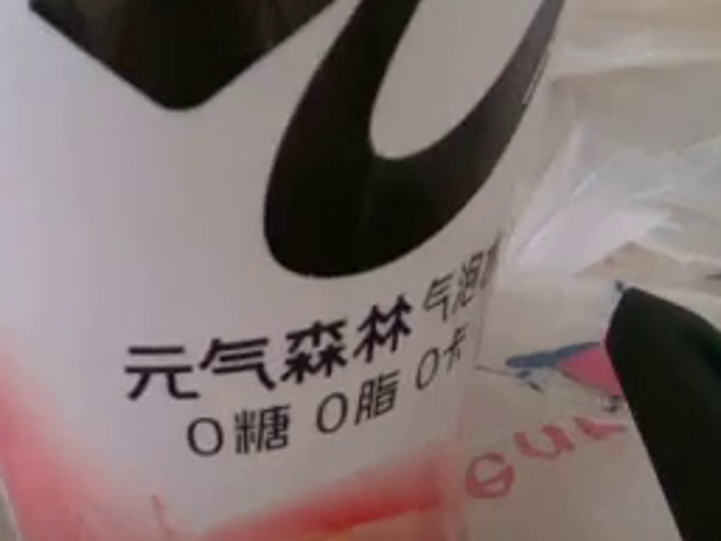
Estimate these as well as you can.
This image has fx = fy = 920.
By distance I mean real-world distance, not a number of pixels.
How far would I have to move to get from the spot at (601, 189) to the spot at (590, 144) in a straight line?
approximately 1.2 centimeters

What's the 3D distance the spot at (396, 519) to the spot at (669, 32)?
approximately 17.5 centimeters

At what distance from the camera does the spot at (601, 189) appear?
approximately 26.1 centimeters

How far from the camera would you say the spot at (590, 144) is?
approximately 26.2 centimeters

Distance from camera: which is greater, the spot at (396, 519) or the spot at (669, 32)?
the spot at (669, 32)

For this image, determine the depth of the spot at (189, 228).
approximately 5.8 centimeters

